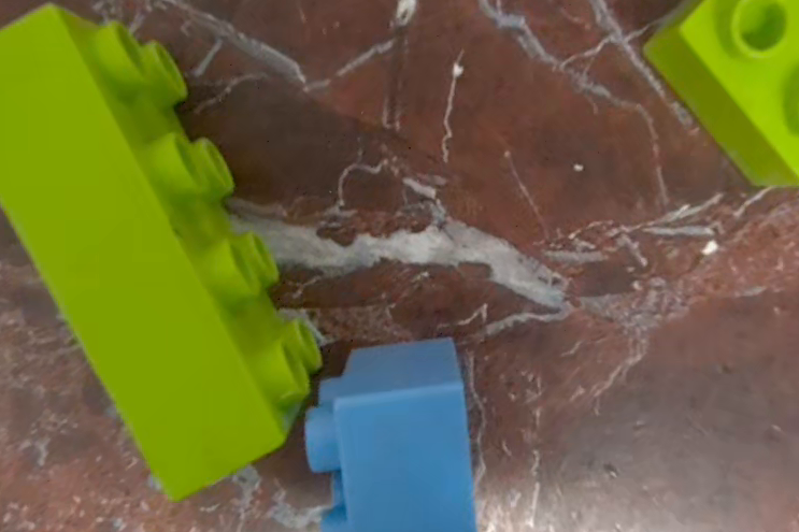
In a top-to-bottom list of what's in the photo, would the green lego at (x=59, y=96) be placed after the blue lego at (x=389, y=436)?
no
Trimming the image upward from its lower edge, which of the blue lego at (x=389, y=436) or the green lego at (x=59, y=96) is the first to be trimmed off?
the blue lego
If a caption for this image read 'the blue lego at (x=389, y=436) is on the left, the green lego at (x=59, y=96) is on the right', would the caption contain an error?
yes
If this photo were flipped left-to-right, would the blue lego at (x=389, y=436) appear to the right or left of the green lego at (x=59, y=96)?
left
